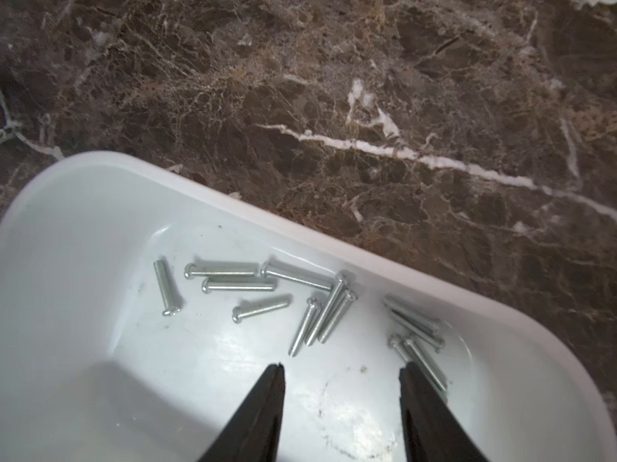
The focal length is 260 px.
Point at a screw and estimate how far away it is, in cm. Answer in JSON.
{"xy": [262, 307], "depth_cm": 15.8}
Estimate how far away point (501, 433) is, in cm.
14.2
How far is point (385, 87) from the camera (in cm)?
16.5
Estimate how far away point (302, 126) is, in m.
0.169
